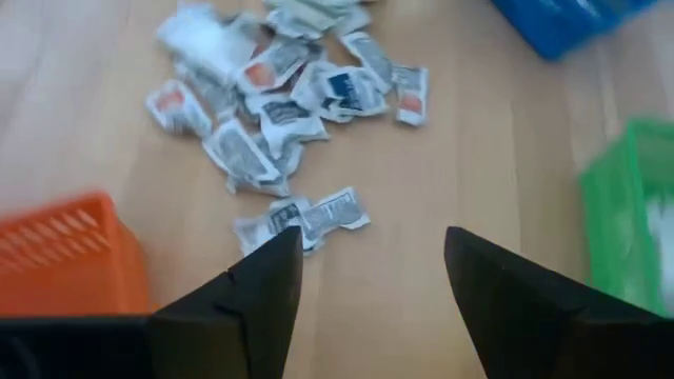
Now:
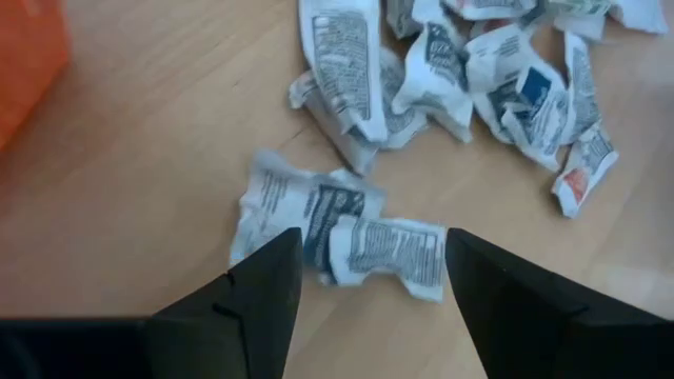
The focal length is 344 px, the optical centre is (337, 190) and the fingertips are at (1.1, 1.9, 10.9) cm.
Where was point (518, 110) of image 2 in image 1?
[339, 102]
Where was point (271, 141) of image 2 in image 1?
[235, 215]
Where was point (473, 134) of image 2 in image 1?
[331, 129]
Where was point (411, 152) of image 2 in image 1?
[304, 165]
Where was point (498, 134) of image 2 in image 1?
[343, 119]
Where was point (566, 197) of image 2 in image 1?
[408, 116]
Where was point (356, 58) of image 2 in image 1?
[242, 150]
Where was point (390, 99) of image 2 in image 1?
[271, 154]
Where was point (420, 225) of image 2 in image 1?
[337, 194]
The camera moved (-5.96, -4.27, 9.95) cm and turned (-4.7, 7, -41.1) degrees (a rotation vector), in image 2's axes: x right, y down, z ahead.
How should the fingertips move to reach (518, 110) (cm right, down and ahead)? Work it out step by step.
Match in image 1: (339, 102)
Lens distortion: small
Without the rotation = (339, 102) rotated by (4.7, -7, 41.1) degrees = (368, 83)
Parallax in x = 368 - 518 = -150 px
Pixels from centre = 368 - 337 = 31 px
Depth = (focal length · move right - pixels from centre · move ahead) / parallax = (344 · (-5.96) - 31 · 9.95) / (-150) = (-2050.24 - 308.45) / (-150) = -2358.69 / (-150) = 15.7 cm
Right of the camera = (x - centre x) · depth / focal length = (518 - 337) · 15.7 / 344 = 8.3 cm
Down from the camera = (y - centre y) · depth / focal length = (110 - 190) · 15.7 / 344 = -3.7 cm
Offset = (right, down, depth) - fingertips = (8.3, -3.7, 15.7) - (1.1, 1.9, 10.9) = (7.2, -5.6, 4.8) cm
If I closed now, would that point be between the fingertips? no
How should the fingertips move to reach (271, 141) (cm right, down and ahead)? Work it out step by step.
Match in image 1: (235, 215)
Lens distortion: small
Without the rotation = (235, 215) rotated by (4.7, -7, 41.1) degrees = (209, 98)
Parallax in x = 209 - 271 = -62 px
Pixels from centre = 209 - 337 = -128 px
Depth = (focal length · move right - pixels from centre · move ahead) / parallax = (344 · (-5.96) - (-128) · 9.95) / (-62) = (-2050.24 - (-1273.6)) / (-62) = -776.64 / (-62) = 12.5 cm
Right of the camera = (x - centre x) · depth / focal length = (271 - 337) · 12.5 / 344 = -2.4 cm
Down from the camera = (y - centre y) · depth / focal length = (141 - 190) · 12.5 / 344 = -1.8 cm
Offset = (right, down, depth) - fingertips = (-2.4, -1.8, 12.5) - (1.1, 1.9, 10.9) = (-3.5, -3.7, 1.6) cm
If I closed now, would that point be between the fingertips? no
